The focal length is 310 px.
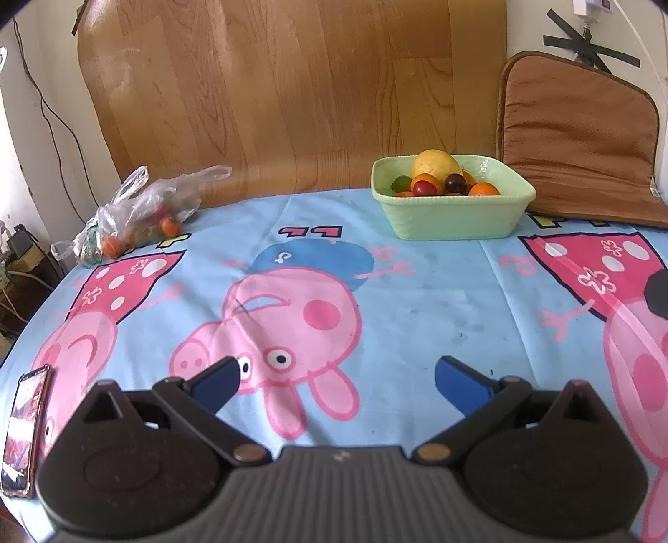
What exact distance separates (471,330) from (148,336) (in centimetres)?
28.4

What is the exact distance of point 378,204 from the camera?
0.40m

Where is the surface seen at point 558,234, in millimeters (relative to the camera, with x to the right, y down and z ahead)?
(249, -60, 289)

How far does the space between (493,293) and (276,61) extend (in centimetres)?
43.5

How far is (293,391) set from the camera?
194 mm

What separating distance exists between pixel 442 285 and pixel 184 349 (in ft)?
0.74

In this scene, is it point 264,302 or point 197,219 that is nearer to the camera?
point 264,302

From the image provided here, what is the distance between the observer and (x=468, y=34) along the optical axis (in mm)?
305

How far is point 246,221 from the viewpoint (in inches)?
16.49

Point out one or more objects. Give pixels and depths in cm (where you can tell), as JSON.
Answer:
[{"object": "brown cushion", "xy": [580, 138], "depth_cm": 36.1}, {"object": "wood-pattern sheet", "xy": [292, 96], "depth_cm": 41.4}, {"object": "pale green bowl", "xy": [453, 213], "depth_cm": 27.5}, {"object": "yellow lemon", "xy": [436, 163], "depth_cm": 33.7}, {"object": "clear plastic bag", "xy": [138, 211]}, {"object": "phone", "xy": [23, 426]}]

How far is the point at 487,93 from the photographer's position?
37.2cm

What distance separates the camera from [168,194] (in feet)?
1.36

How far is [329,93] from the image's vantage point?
1.333 ft

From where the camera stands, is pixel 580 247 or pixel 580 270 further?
pixel 580 247

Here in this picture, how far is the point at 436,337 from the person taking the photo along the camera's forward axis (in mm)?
213

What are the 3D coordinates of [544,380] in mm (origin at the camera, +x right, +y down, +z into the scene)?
(133, 61, 166)

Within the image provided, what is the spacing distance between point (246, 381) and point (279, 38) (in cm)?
46.0

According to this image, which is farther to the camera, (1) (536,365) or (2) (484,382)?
(1) (536,365)
